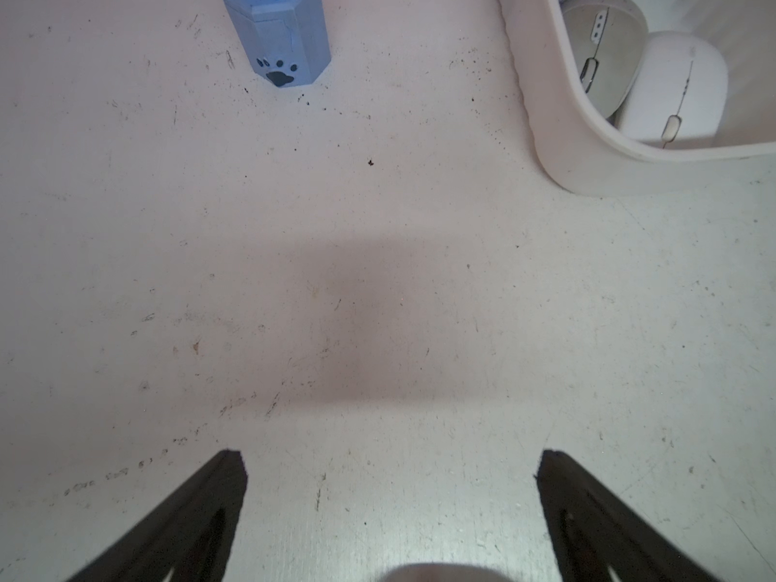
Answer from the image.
Given the small blue figurine, is the white mouse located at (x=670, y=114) left or right of it in the image?
right

Judging by the photo, are the gripper fingertips left of the white storage box located at (x=744, y=25) or right of it?
left

